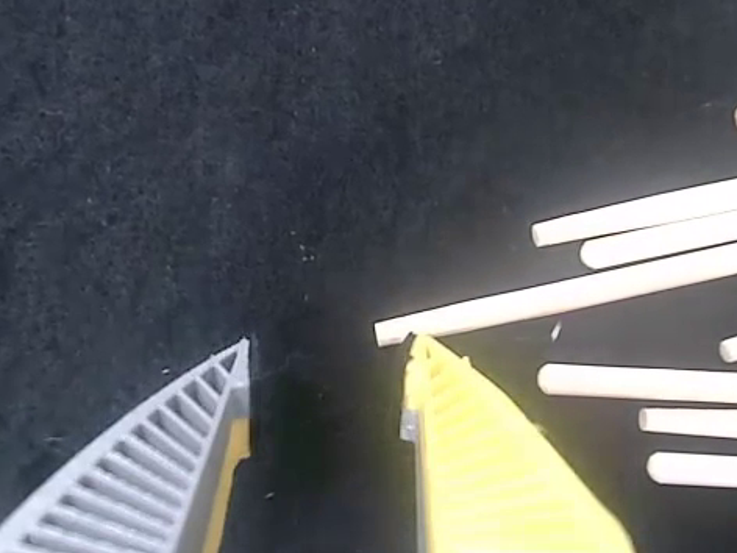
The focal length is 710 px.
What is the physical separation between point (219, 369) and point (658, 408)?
0.08 m

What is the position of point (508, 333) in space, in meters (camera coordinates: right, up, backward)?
(0.026, -0.011, -0.137)

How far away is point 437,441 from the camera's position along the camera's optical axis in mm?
103

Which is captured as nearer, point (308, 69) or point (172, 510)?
point (172, 510)

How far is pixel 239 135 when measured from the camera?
133mm

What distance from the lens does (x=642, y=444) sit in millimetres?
137

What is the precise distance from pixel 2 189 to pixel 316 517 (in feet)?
0.28

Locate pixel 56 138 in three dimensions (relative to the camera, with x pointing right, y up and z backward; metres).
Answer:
(-0.058, 0.026, -0.130)

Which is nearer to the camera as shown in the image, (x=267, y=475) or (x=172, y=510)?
(x=172, y=510)

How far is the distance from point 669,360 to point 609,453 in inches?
0.82

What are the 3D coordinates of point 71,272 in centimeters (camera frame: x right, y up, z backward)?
(-5.5, 0.1, -13.0)

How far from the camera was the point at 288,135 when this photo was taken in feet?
0.44

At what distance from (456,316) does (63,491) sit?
75mm

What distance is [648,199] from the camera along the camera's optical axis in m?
0.14

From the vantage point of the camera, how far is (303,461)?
133 millimetres

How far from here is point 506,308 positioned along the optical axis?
136 mm

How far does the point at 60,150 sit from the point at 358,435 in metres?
0.08

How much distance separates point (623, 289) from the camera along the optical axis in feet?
0.45

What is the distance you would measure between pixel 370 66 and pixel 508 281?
4.9cm

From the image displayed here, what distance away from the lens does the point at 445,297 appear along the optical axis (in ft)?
0.45

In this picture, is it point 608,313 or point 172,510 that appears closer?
point 172,510
